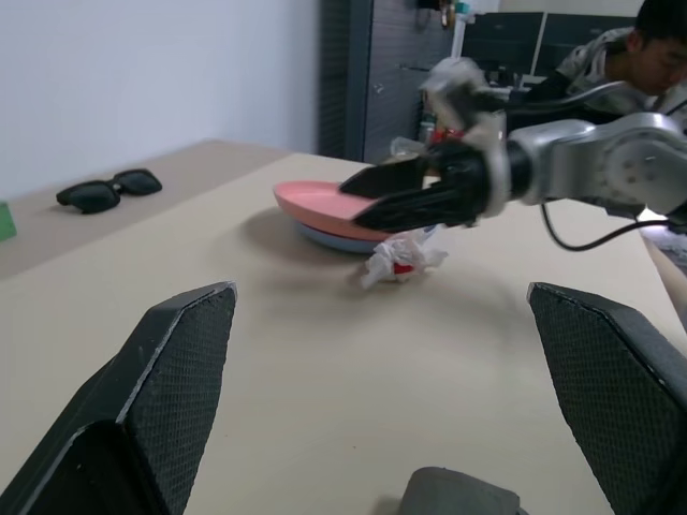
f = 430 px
The scene depth at the person @ (644, 54) is ninety centimetres.
Measured from the camera, the closer of the crumpled wrapper @ (399, 255) and point (646, 200) is point (646, 200).
Measured from the camera, point (569, 403) is eight centimetres away.
Point (150, 367) is at a depth of six centimetres.
From point (569, 403) to the person @ (644, 54) it is one hundred thirteen centimetres.
The vector from point (410, 167) to the crumpled wrapper @ (399, 255) has a length of nine centimetres.
The photo places point (551, 310) at a depth of nine centimetres.
